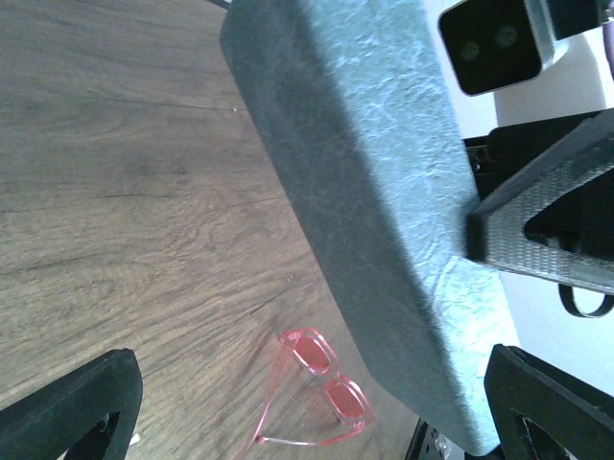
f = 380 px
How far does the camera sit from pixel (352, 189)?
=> 10.1 centimetres, roughly.
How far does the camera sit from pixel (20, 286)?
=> 23.0 centimetres, roughly.
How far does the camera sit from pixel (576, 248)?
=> 14.8 centimetres, roughly.
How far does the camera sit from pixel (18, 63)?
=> 27.5 centimetres, roughly.
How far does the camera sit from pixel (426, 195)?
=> 9.8 centimetres, roughly.
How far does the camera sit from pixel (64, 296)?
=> 24.8 centimetres, roughly.
